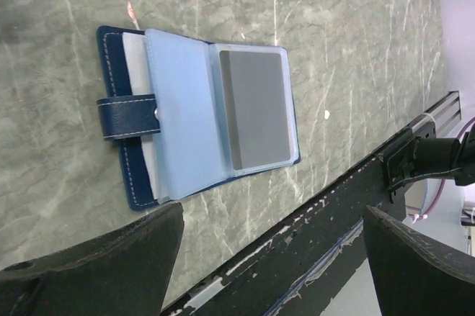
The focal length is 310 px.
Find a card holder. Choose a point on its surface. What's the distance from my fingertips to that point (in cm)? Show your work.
Where the fingertips would meet: at (271, 211), depth: about 14.9 cm
Card holder: at (216, 116), depth: about 21.6 cm
Ahead = object depth - fingertip depth = 21.6 - 14.9 = 6.7 cm
Right of the fingertips: about -4.1 cm
Down from the fingertips: about -5.8 cm
Distance = sqrt(ahead^2 + right^2 + down^2) = sqrt(6.7^2 + (-4.1)^2 + (-5.8)^2) = 9.8 cm
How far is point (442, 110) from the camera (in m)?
0.61
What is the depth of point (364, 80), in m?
0.39
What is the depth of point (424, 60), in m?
0.53
